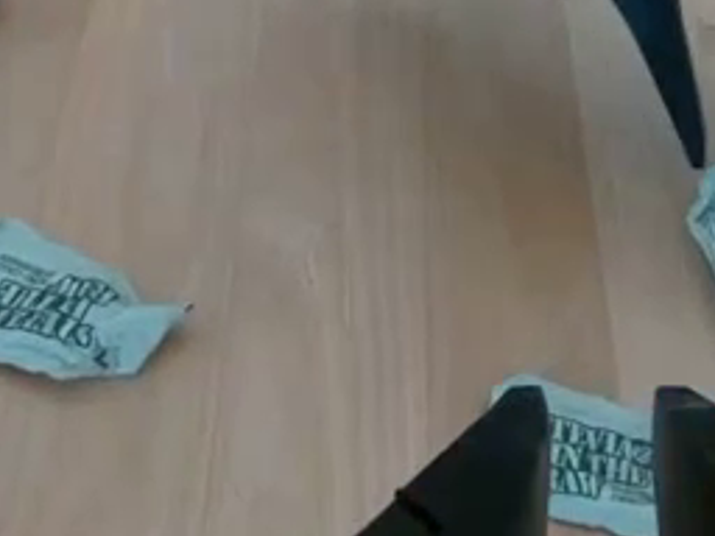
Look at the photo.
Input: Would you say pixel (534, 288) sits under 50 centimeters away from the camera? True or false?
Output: True.
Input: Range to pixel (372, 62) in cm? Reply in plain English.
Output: It's about 26.3 centimeters away.
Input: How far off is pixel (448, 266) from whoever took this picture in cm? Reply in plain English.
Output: Maybe 22.7 centimeters.
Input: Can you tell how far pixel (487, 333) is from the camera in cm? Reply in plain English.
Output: That's 21.7 centimeters.
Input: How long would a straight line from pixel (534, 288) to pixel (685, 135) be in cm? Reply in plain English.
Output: Close to 6.0 centimeters.
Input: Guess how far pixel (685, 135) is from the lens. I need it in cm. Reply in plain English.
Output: I'd estimate 23.3 centimeters.
